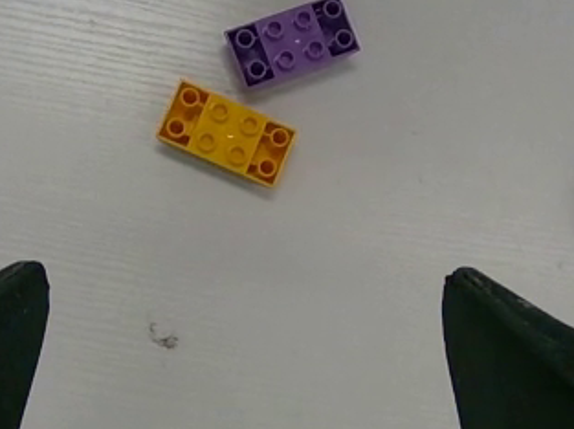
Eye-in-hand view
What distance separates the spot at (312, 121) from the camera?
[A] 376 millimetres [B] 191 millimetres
A
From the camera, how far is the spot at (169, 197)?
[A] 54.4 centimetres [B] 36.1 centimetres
B
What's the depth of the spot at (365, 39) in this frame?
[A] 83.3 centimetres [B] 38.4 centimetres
B
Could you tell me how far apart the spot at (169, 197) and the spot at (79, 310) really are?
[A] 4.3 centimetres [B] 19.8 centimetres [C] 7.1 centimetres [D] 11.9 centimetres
C
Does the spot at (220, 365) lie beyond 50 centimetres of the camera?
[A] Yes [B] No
B
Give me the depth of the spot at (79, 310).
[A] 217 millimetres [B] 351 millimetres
B
